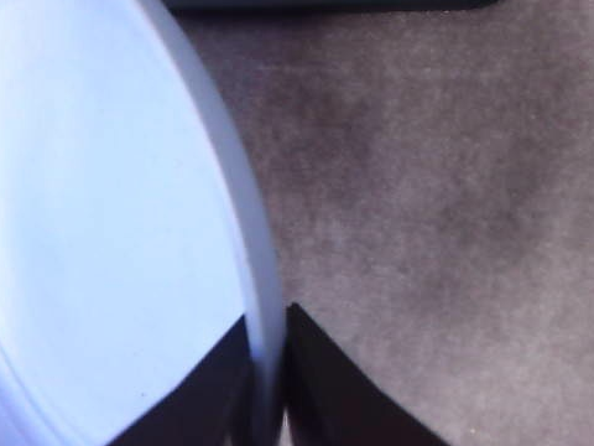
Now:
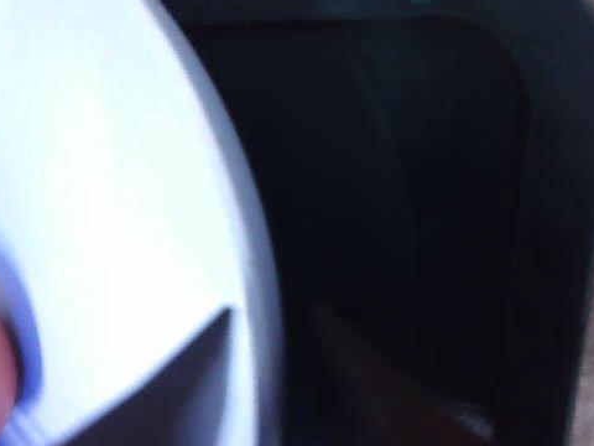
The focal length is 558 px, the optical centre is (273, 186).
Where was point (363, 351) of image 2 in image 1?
on the gripper
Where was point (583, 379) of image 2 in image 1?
out of view
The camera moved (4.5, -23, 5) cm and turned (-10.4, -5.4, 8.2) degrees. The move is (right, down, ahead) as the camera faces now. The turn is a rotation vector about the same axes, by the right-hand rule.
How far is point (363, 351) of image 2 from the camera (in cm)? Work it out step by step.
In image 1: it moves with the camera, so can't triangulate
Estimated depth ≈ 9.9 cm
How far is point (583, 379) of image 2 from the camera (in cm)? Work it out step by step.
In image 1: out of view, so can't triangulate
Estimated depth ≈ 9.7 cm
